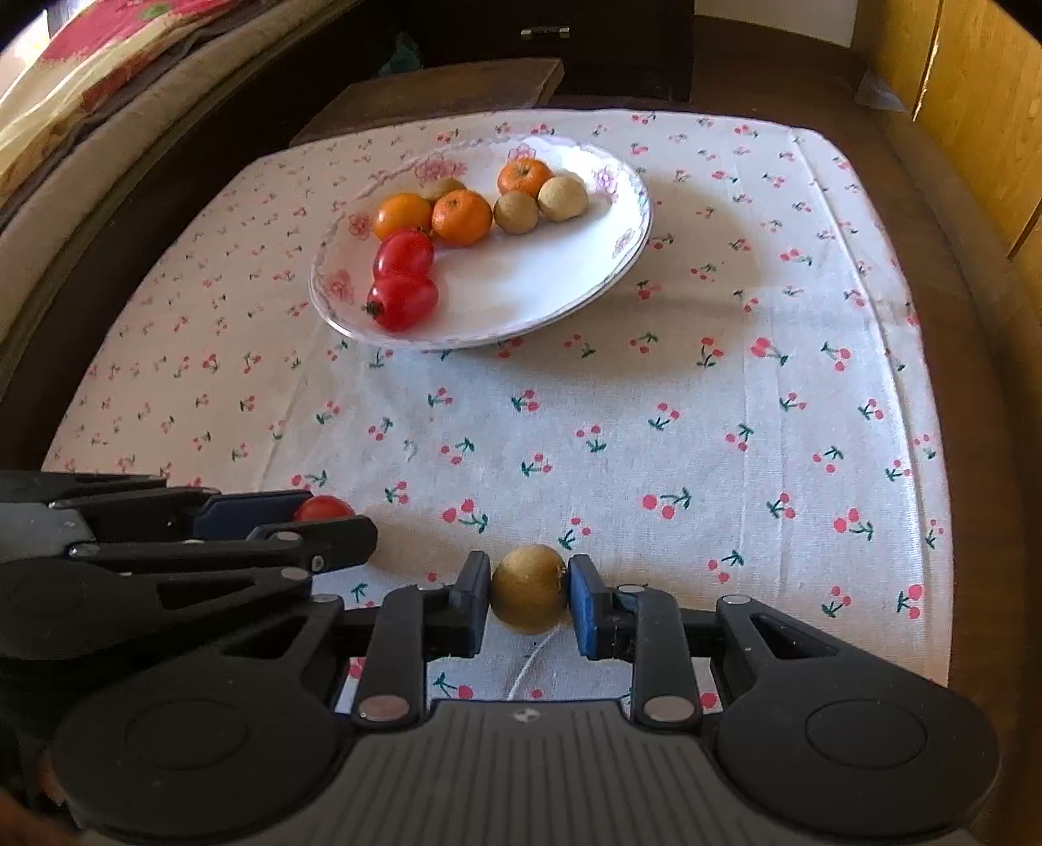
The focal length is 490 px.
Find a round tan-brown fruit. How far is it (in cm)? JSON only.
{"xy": [529, 589], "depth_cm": 13.4}
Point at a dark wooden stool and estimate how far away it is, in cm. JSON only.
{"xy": [430, 98], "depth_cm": 39.6}
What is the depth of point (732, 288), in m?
0.227
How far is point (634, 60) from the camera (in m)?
0.695
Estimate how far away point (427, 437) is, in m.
0.219
